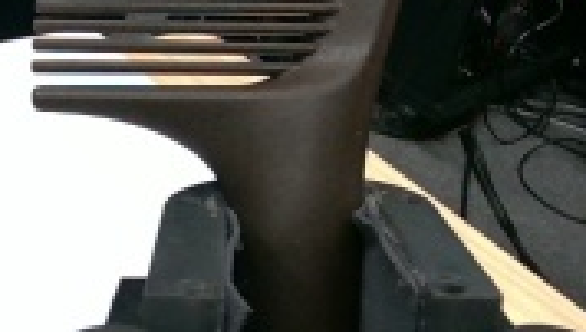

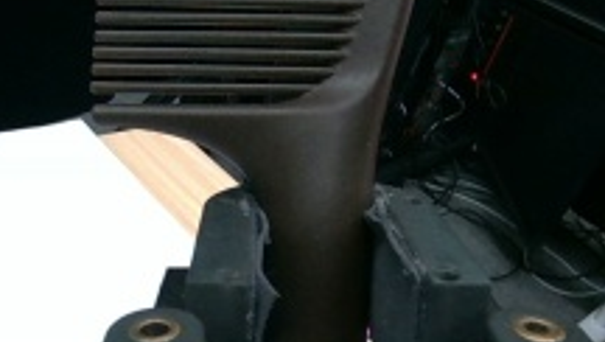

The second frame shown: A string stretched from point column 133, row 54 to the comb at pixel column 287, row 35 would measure 2.1 centimetres.
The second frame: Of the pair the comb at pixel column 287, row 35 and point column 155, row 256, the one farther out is point column 155, row 256.
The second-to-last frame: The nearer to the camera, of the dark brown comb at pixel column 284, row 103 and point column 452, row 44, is the dark brown comb at pixel column 284, row 103.
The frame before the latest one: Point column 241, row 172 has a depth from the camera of 8.6 centimetres.
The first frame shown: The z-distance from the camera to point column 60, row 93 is 8.2 centimetres.
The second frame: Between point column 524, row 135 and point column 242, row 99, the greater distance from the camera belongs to point column 524, row 135.
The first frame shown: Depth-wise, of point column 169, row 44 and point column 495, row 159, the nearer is point column 169, row 44.
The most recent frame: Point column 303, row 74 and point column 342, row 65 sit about 0.5 centimetres from each other.
